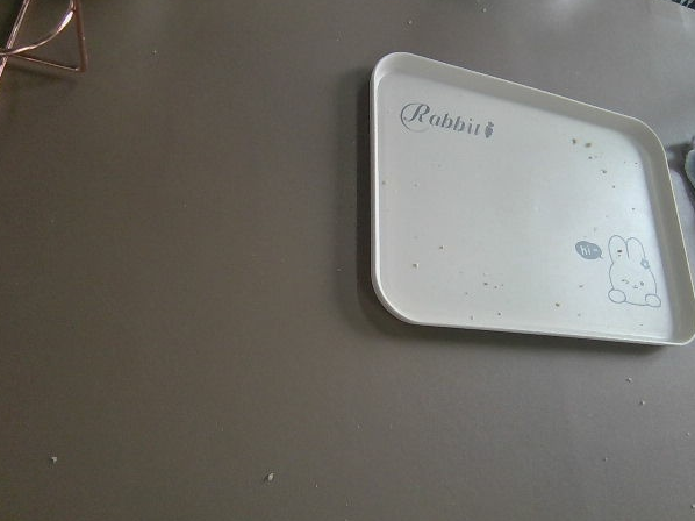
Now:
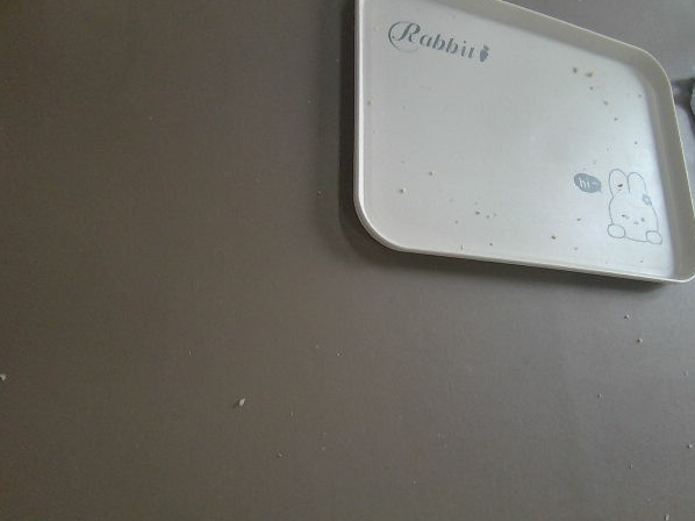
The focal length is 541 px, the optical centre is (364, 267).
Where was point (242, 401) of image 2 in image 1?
[271, 476]
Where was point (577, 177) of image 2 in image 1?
[578, 245]
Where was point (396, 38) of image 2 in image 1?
[408, 119]
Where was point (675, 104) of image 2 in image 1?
[670, 169]
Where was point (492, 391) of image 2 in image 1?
[503, 458]
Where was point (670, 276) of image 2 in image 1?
[669, 338]
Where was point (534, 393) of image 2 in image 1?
[543, 459]
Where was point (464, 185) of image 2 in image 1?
[473, 257]
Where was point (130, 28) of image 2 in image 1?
[164, 121]
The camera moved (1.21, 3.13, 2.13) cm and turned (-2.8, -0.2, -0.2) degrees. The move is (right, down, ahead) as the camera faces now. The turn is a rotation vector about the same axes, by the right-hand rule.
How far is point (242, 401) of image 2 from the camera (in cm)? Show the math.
In image 1: (271, 476)
Lens distortion: small
With the camera's turn undone = (271, 476) rotated by (2.8, 0.2, 0.2) degrees = (274, 446)
Shift in y = 446 − 401 = 45 px
Pixels from centre = 446 − 267 = 179 px
Depth = (focal length × move down − pixels from centre × move ahead) ÷ shift = (541 × 3.13 − 179 × 2.13) ÷ 45 = (1693.33 − 381.27) ÷ 45 = 1312.06 ÷ 45 = 29.2 cm
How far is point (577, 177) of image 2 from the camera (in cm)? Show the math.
In image 1: (578, 245)
Lens distortion: small
With the camera's turn undone = (578, 245) rotated by (2.8, 0.2, 0.2) degrees = (581, 219)
Shift in y = 219 − 177 = 42 px
Pixels from centre = 219 − 267 = -48 px
Depth = (focal length × move down − pixels from centre × move ahead) ÷ shift = (541 × 3.13 − (-48) × 2.13) ÷ 42 = (1693.33 − (-102.24)) ÷ 42 = 1795.57 ÷ 42 = 42.8 cm
